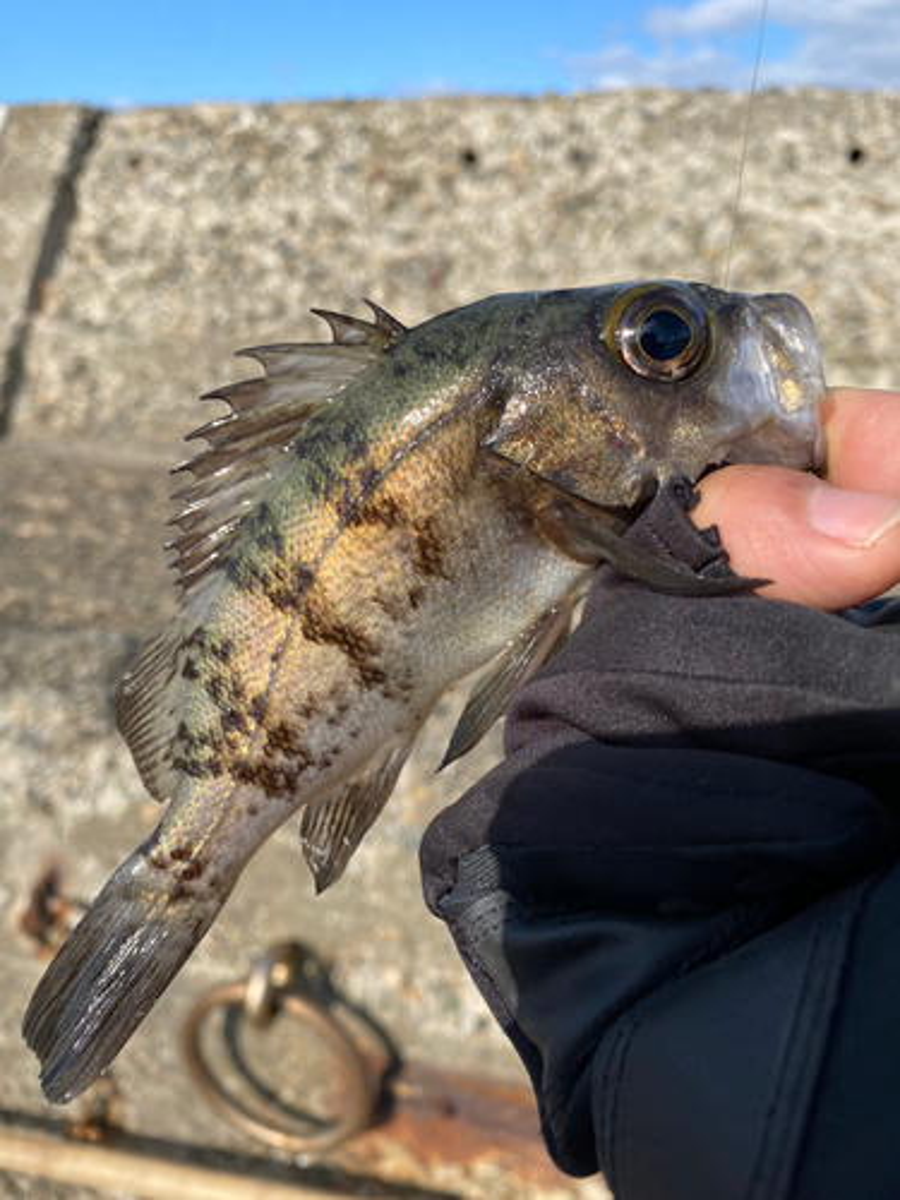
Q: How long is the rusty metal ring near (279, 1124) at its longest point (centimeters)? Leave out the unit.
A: 11.5
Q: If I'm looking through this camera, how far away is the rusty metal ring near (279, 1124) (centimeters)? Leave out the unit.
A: 73.6
